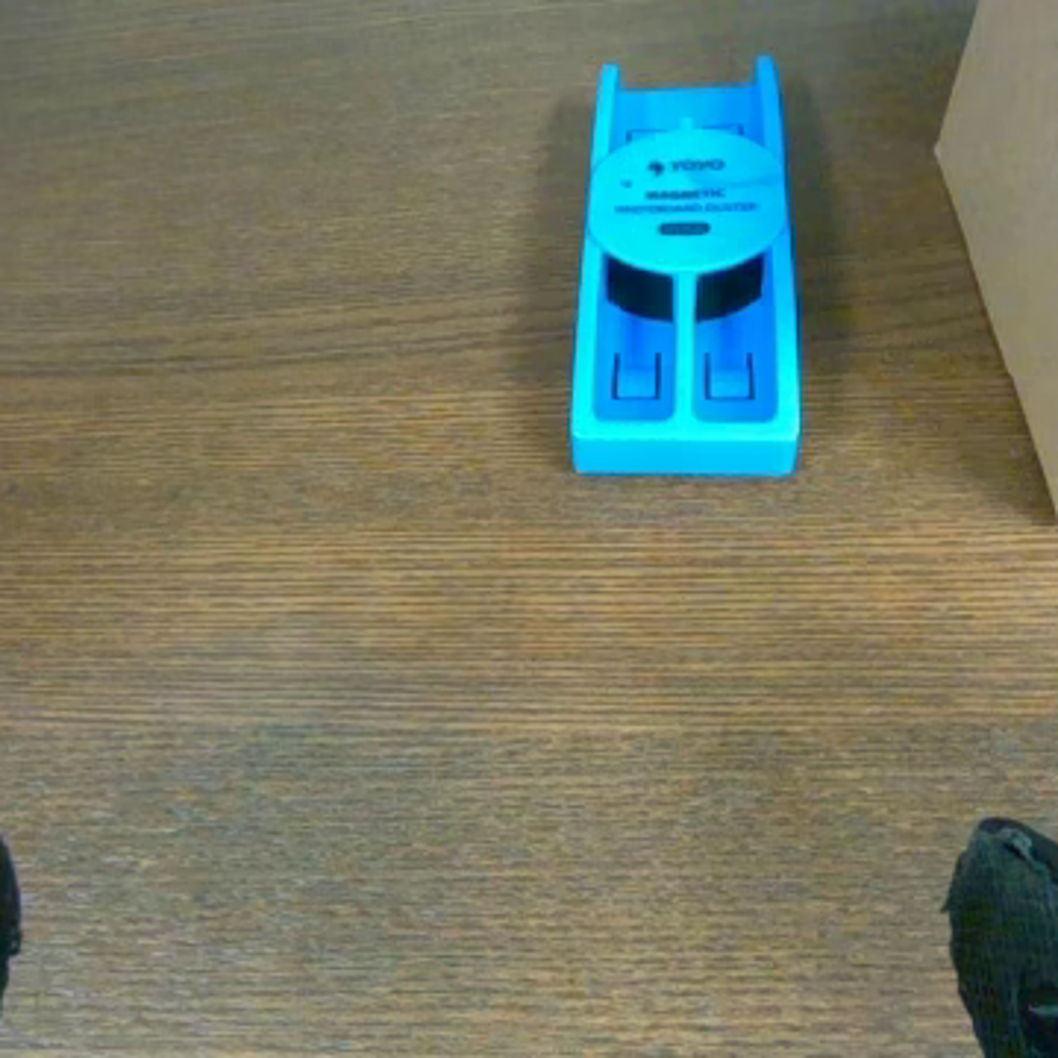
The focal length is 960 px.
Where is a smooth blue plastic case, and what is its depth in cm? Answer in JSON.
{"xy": [689, 365], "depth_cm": 22.6}
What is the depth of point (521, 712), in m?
0.21
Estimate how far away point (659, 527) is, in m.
0.23
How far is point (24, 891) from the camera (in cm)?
20.5
